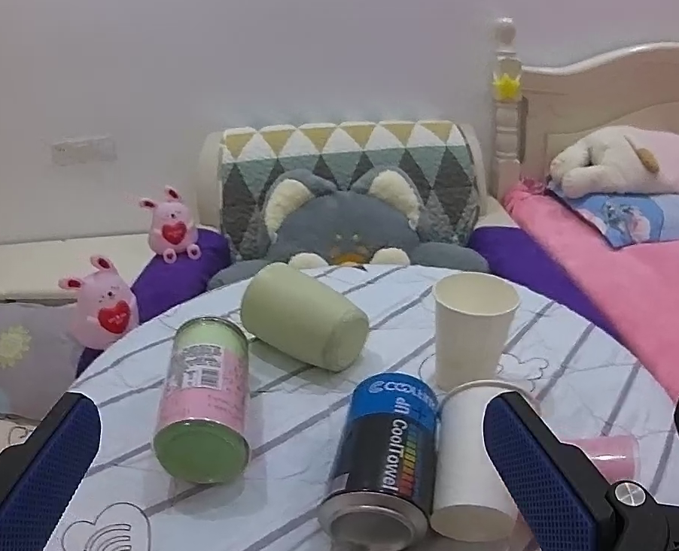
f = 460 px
Point (211,4) appears at a camera distance of 1055 millimetres.
Point (408,164) appears at a camera distance of 1097 millimetres.
Point (74,161) appears at a camera distance of 1235 millimetres.
Point (676,353) appears at a camera distance of 586 millimetres.
Point (192,508) appears at a camera distance of 261 millimetres.
Point (568,266) appears at a camera distance of 880 millimetres.
Along the camera's viewing axis, point (253,65) is 1137 millimetres out.
